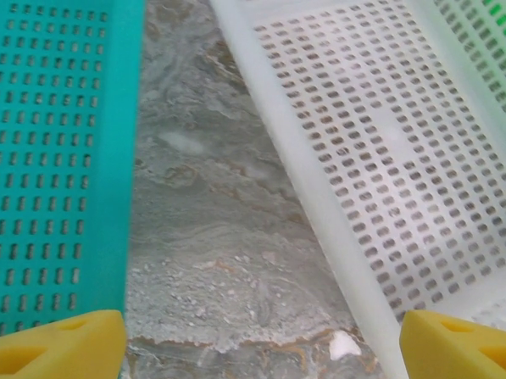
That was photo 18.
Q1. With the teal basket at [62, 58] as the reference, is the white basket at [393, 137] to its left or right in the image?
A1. right

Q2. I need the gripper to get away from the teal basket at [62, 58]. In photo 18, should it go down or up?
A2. down

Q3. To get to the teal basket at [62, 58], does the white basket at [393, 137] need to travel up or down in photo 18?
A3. up

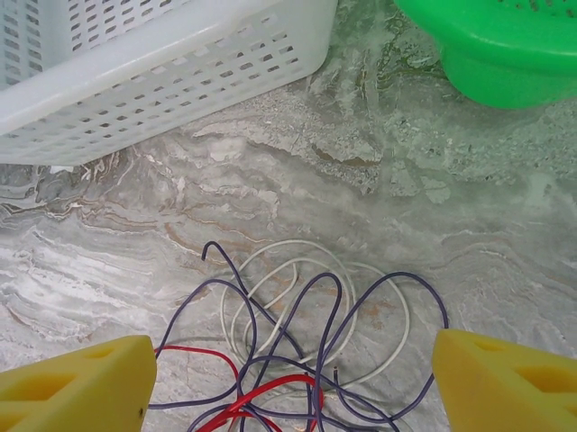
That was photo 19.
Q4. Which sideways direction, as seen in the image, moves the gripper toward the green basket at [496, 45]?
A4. right

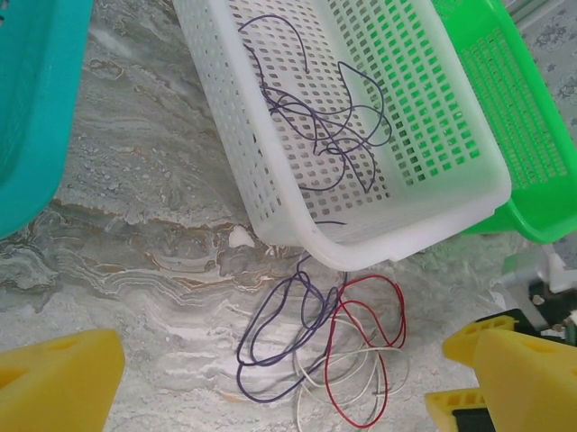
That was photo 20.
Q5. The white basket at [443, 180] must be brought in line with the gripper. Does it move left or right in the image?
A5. left

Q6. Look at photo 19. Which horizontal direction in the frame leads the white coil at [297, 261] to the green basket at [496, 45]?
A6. right

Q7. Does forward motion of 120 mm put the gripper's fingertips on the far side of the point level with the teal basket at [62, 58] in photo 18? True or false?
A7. False.

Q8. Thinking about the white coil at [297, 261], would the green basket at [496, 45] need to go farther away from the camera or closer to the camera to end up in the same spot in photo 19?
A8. farther

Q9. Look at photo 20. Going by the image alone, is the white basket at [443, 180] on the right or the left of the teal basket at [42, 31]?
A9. right

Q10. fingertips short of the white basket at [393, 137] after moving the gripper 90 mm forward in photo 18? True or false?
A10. True.

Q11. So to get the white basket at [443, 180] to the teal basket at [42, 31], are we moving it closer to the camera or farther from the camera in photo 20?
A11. closer

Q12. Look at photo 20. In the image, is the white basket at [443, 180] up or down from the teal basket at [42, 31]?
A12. down

